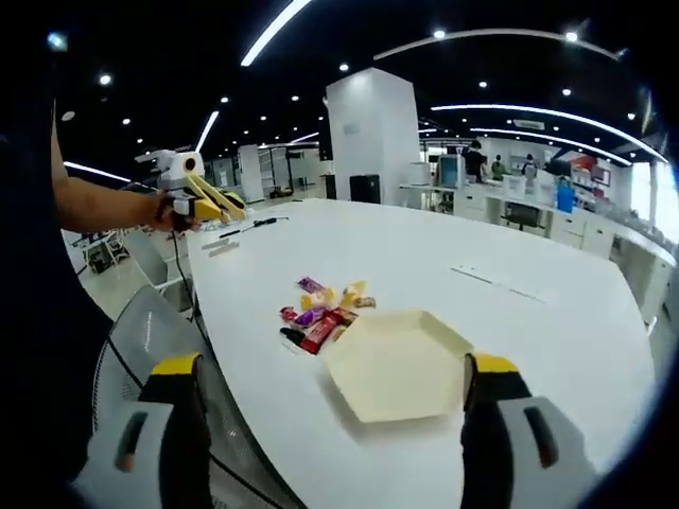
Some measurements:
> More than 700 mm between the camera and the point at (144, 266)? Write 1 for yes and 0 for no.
1
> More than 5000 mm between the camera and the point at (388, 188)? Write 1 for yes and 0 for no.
0
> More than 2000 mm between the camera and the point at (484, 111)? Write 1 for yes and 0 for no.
1
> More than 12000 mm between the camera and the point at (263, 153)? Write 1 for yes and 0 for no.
0
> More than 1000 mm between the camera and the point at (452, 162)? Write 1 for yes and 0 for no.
1
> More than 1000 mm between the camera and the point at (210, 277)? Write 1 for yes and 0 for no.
0
